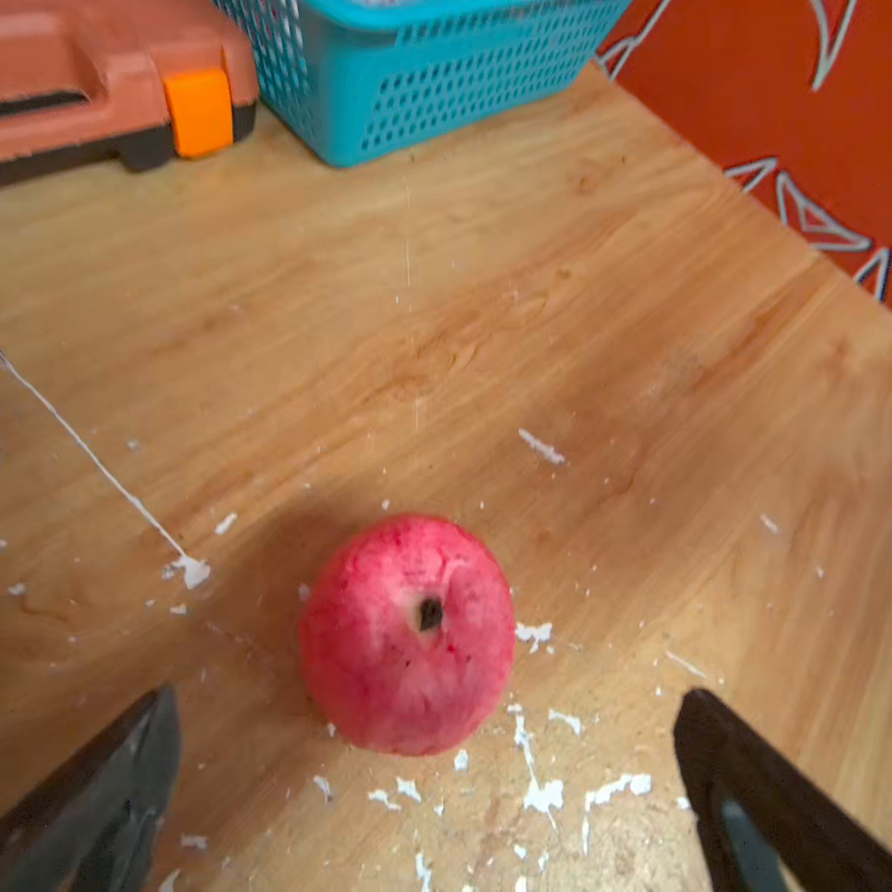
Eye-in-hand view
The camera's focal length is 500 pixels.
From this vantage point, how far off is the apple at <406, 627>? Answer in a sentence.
Seen from the camera, the apple at <406, 627> lies at a depth of 14.0 cm.
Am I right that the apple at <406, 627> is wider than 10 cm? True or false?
false
